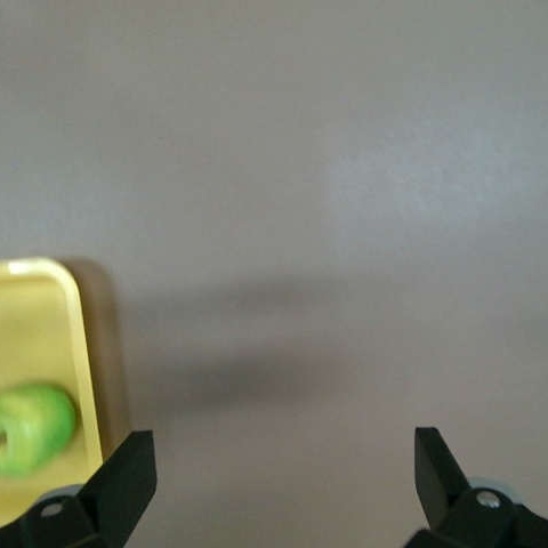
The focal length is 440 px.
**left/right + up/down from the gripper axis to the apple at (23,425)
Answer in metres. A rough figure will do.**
left by 0.24 m, down by 0.10 m

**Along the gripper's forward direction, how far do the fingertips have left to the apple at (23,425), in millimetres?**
212 mm

